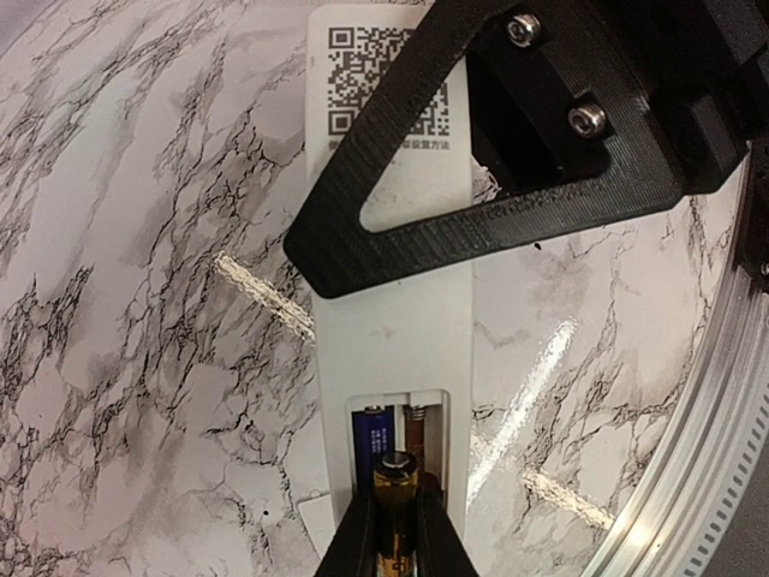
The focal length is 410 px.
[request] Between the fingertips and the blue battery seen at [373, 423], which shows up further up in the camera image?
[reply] The blue battery seen at [373, 423].
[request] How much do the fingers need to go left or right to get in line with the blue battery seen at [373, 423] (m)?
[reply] 0.005 meters to the left.
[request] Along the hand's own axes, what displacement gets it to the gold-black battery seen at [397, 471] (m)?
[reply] 0.000 meters to the right, 0.015 meters up, 0.000 meters back.
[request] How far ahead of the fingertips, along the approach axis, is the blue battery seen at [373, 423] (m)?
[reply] 0.007 meters.
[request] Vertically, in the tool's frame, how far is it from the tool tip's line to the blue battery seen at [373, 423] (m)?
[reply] 0.023 meters up.
